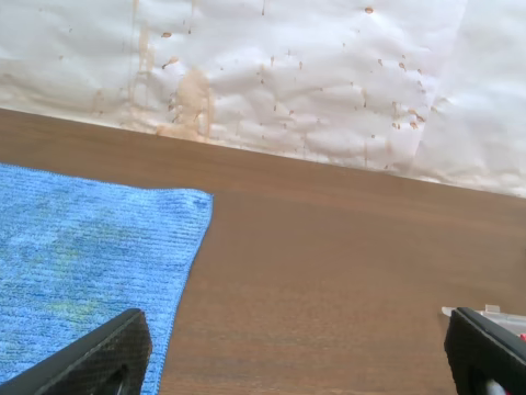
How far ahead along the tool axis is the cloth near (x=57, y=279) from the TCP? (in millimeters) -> 153 millimeters.
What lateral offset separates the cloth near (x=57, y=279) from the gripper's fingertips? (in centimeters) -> Left 20.7 centimeters.
